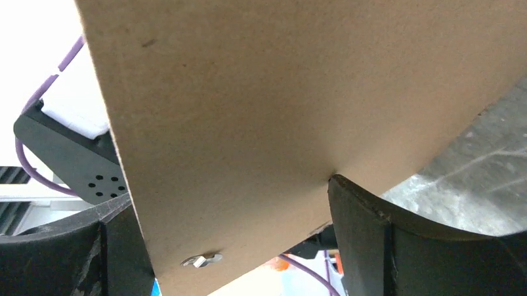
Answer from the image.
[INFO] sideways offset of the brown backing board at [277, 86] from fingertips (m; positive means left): -0.01
